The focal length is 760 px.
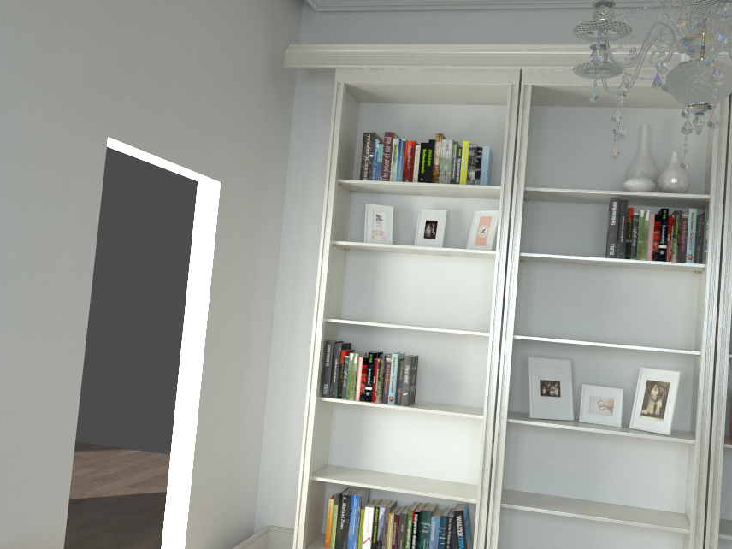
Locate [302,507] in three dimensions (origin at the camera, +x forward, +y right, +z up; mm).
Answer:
(3888, -323, -1186)

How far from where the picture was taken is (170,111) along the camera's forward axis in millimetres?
3159

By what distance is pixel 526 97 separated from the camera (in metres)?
3.72

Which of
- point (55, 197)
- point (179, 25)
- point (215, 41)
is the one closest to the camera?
point (55, 197)

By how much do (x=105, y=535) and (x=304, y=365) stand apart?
1.58 meters

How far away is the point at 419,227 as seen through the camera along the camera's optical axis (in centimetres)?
409

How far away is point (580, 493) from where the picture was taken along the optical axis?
3.88m

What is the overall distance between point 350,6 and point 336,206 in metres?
1.22

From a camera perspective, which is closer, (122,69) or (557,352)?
(122,69)

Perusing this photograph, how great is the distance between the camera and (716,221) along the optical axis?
345cm

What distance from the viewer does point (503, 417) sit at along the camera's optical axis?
3.65 m

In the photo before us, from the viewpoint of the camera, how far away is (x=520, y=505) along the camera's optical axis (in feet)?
12.0

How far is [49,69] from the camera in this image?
245 cm

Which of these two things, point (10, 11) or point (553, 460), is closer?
point (10, 11)

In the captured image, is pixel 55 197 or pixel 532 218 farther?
pixel 532 218

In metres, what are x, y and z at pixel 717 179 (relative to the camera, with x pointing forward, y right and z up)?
(3.46, 1.63, 0.44)

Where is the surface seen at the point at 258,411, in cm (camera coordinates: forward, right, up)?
(428, -60, -77)

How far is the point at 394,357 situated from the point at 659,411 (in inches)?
51.8

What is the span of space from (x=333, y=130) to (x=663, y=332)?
1990 mm

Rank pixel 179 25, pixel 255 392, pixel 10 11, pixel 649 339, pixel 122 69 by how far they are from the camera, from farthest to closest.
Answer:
pixel 255 392, pixel 649 339, pixel 179 25, pixel 122 69, pixel 10 11

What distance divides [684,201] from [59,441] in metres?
2.94

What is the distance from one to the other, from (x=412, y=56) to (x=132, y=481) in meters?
3.90

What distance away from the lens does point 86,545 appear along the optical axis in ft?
14.3
